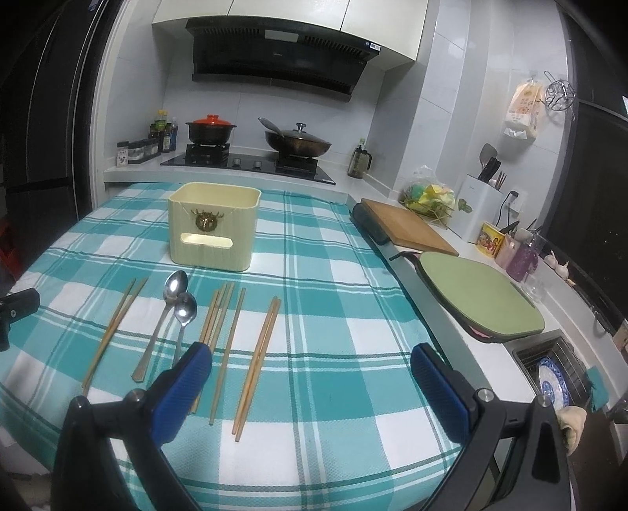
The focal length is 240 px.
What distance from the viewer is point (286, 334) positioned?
334mm

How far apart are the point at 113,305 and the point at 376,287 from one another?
0.487 metres

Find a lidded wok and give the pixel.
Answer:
(297, 142)

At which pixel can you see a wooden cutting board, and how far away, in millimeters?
(408, 228), 624 millimeters

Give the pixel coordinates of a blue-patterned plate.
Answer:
(553, 383)

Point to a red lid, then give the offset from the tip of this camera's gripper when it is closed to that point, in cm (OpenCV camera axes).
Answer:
(212, 121), offset (-43.7, -71.1, 73.9)

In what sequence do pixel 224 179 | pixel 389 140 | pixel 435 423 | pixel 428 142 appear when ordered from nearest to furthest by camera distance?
1. pixel 435 423
2. pixel 224 179
3. pixel 428 142
4. pixel 389 140

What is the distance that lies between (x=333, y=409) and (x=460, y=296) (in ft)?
1.020

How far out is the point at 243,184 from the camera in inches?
31.88

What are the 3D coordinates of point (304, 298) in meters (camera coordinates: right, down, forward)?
(-0.009, 0.045, 0.408)

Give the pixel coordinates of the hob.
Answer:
(251,161)

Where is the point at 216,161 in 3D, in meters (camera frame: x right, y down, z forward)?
(-0.411, -0.484, 0.927)

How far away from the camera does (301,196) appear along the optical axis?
858mm

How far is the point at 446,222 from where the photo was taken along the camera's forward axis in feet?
2.757

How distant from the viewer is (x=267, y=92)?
1.056 meters

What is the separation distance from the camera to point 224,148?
1.000 m

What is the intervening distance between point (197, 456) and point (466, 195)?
105.6cm

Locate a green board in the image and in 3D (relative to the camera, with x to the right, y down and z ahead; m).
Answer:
(479, 298), at (0.344, 0.054, 0.400)

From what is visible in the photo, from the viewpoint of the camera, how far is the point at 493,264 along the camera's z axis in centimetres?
66.6

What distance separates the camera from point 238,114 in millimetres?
1108

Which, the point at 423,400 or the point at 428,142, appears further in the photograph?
the point at 428,142

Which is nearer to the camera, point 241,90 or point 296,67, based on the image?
point 296,67

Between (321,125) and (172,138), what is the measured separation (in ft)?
2.812
